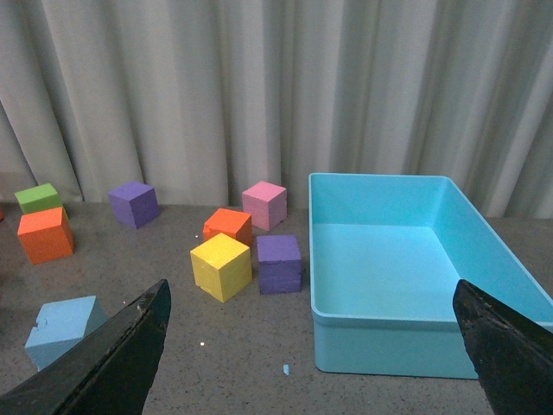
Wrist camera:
**Estimate the distance between the camera and the light-blue bin seen at (380,328). Use a full sentence.**
The light-blue bin seen at (380,328) has a depth from the camera of 32.9 centimetres.

**For the spot at pixel (275,153) and the spot at pixel (163,291), which is farther from the camera? Use a full sentence.**
Comparing the spot at pixel (163,291) and the spot at pixel (275,153), the more distant object is the spot at pixel (275,153).

**What's the distance from my viewpoint to the spot at pixel (195,252)? Use a full sentence.**
In camera coordinates, the spot at pixel (195,252) has a depth of 46.9 centimetres.

